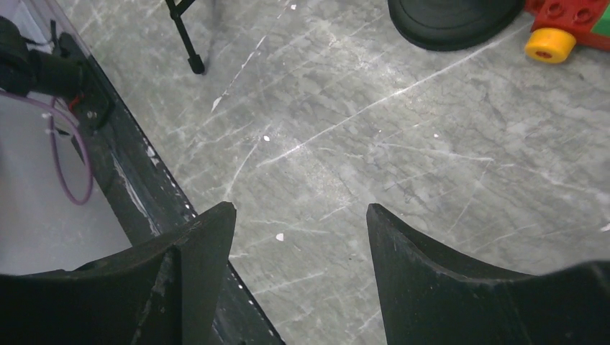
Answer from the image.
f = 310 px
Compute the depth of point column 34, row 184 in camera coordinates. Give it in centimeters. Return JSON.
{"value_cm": 56.6}
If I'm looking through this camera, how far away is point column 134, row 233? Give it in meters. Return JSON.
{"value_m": 0.430}
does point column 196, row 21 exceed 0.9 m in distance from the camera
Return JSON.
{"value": false}
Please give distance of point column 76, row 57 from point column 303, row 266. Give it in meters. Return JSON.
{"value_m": 0.508}
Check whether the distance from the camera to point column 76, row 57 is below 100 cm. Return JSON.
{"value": true}
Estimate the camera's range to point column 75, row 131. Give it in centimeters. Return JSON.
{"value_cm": 49.5}
